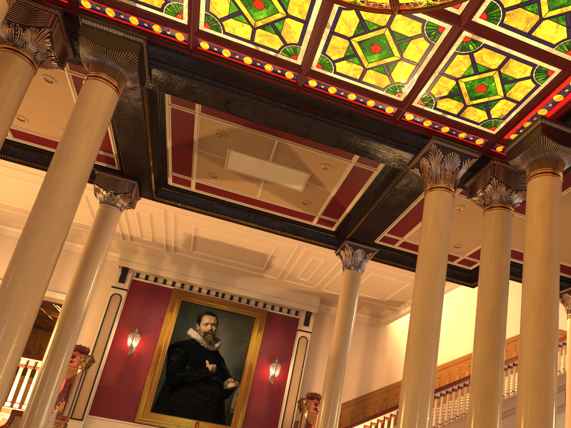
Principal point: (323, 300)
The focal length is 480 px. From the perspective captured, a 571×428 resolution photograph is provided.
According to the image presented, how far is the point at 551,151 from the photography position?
5.22 metres

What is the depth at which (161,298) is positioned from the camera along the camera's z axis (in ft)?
41.0

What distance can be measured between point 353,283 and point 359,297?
419cm

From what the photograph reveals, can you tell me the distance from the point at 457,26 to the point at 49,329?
16.0 metres

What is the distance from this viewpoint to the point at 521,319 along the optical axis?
4849mm

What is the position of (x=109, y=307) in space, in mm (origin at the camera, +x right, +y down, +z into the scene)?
(-5302, 187, 11980)

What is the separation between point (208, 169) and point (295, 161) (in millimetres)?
1561

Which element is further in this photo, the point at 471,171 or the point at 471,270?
the point at 471,270

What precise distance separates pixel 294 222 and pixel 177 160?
234 cm

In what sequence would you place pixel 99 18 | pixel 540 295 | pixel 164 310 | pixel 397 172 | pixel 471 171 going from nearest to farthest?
pixel 540 295, pixel 99 18, pixel 471 171, pixel 397 172, pixel 164 310

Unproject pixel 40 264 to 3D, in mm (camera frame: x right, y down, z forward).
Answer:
(-2533, -316, 4335)

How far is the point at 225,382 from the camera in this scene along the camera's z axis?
488 inches

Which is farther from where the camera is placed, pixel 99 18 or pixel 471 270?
pixel 471 270

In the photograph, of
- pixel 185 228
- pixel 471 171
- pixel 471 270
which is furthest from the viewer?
pixel 185 228

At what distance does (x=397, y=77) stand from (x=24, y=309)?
438 centimetres

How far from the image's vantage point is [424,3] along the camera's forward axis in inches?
167

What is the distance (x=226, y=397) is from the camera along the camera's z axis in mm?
12295

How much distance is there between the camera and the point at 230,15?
4942 millimetres

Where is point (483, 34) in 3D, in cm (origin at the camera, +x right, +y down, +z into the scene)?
(149, -253, 462)

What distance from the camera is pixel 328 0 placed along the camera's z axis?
14.7ft

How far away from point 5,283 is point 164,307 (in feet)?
27.5

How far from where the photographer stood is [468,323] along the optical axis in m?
15.2

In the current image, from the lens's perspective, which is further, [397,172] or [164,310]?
[164,310]
